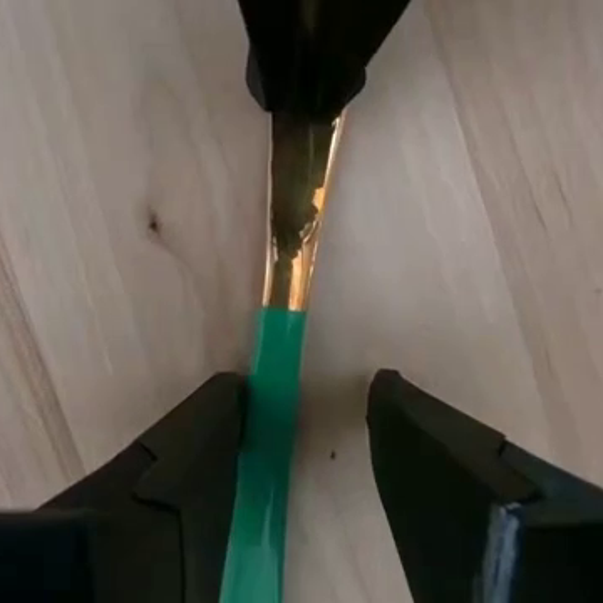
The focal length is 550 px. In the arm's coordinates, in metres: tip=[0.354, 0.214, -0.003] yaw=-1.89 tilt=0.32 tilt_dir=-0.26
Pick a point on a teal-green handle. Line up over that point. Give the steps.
Teal-green handle: at (267, 438)
Where the gripper would land: (309, 391)
Offset right in the image ≈ -0.008 m
Offset up in the image ≈ -0.008 m
Image right, in the arm's axes = (cos(yaw), sin(yaw)) = (cos(-1.89), sin(-1.89)) = (-0.314, -0.949)
Image up, in the arm's axes = (-sin(yaw), cos(yaw)) = (0.949, -0.314)
Move = offset right × image right + offset up × image up = -0.008 × (-0.314, -0.949) + (-0.008) × (0.949, -0.314) = (-0.005, 0.010) m
Goal = tip + move = (0.354, 0.214) + (-0.005, 0.010) = (0.349, 0.224) m
Length of the move = √((-0.005)² + 0.010²) = 0.011 m
Lined up to begin with (within 0.02 m)? 0.011 < 0.02, so yes
